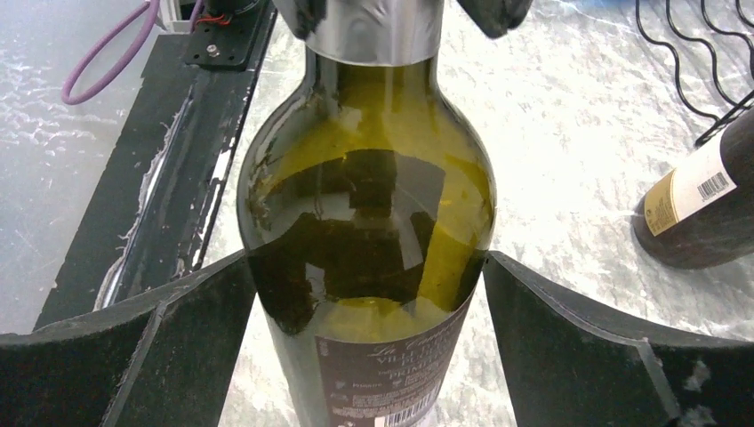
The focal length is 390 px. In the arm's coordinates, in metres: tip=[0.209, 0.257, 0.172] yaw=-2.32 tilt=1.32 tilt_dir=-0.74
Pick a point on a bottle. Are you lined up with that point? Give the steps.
Bottle: pixel (367, 186)
Going straight down, the gripper lands at: (369, 260)
Offset right in the image ≈ 0.005 m
Offset up in the image ≈ -0.005 m, after correcting for the viewing angle (in raw pixels, the point is above the landing spot)
Image right, in the arm's axes = (cos(yaw), sin(yaw)) = (cos(-2.32), sin(-2.32)) = (-0.681, -0.732)
Image up, in the arm's axes = (-sin(yaw), cos(yaw)) = (0.732, -0.681)
Move = offset right × image right + offset up × image up = 0.005 × (-0.681, -0.732) + (-0.005) × (0.732, -0.681) = (-0.007, 0.000) m
New position = tip + move = (0.209, 0.257) + (-0.007, 0.000) = (0.202, 0.257) m
Distance to move = √((-0.007)² + 0.000²) = 0.007 m
Lined up (within 0.02 m)? 0.007 < 0.02, so yes
